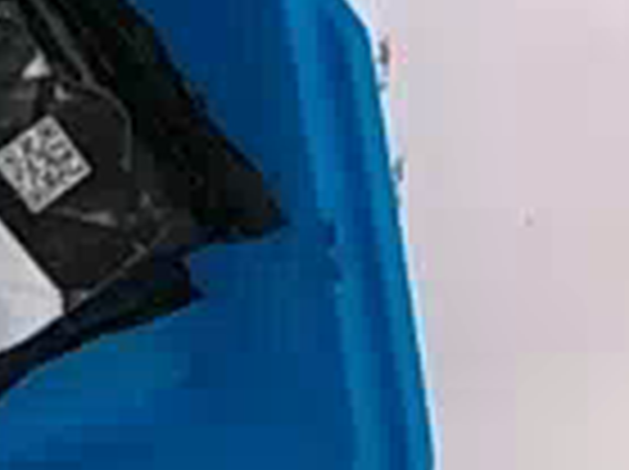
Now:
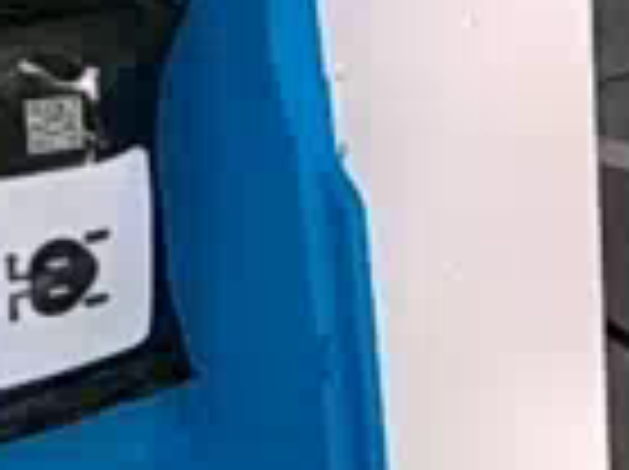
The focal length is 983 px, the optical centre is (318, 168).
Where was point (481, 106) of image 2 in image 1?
[562, 12]
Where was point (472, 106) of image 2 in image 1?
[550, 11]
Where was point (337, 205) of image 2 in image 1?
[335, 43]
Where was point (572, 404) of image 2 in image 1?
out of view
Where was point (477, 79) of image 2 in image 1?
out of view
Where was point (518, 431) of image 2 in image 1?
out of view
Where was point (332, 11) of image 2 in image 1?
out of view
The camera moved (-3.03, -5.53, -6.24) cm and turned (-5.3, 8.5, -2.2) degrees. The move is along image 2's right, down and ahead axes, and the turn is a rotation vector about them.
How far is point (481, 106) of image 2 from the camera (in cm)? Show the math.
In image 1: (562, 12)
Lens distortion: small
Corrected for the turn = (562, 12) rotated by (5.3, -8.5, 2.2) degrees = (422, -71)
Parallax in y = -71 - 106 = -177 px
Pixels from centre = -71 - 168 = -239 px
Depth = (focal length * move down - pixels from centre * move ahead) / parallax = (983 * (-5.53) - (-239) * (-6.24)) / (-177) = (-5435.99 - 1491.36) / (-177) = -6927.35 / (-177) = 39.1 cm
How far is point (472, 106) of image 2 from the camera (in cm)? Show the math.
In image 1: (550, 11)
Lens distortion: small
Corrected for the turn = (550, 11) rotated by (5.3, -8.5, 2.2) degrees = (411, -73)
Parallax in y = -73 - 106 = -179 px
Pixels from centre = -73 - 168 = -241 px
Depth = (focal length * move down - pixels from centre * move ahead) / parallax = (983 * (-5.53) - (-241) * (-6.24)) / (-179) = (-5435.99 - 1503.84) / (-179) = -6939.83 / (-179) = 38.8 cm
